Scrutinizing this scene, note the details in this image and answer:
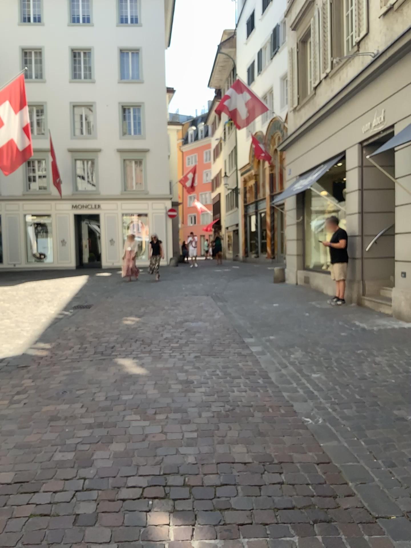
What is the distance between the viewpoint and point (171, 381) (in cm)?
409

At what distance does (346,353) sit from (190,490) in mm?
2985

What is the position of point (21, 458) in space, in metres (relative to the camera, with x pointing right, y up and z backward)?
(-1.09, -1.10, -2.69)

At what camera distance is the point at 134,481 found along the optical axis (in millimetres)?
2410

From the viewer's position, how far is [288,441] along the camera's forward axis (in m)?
2.92

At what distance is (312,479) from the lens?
2455 mm

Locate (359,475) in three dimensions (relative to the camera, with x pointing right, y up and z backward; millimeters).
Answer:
(844, -1117, -2510)

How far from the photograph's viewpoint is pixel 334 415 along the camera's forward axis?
3348mm

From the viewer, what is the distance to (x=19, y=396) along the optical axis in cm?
381

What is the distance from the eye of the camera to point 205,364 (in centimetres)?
464

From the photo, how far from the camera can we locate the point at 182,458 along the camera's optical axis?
2.67 meters

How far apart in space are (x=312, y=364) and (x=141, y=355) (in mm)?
1809

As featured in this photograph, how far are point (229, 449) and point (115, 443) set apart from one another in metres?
0.71

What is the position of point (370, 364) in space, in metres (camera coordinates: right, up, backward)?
(1.61, -0.90, -4.47)

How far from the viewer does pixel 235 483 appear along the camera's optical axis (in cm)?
240
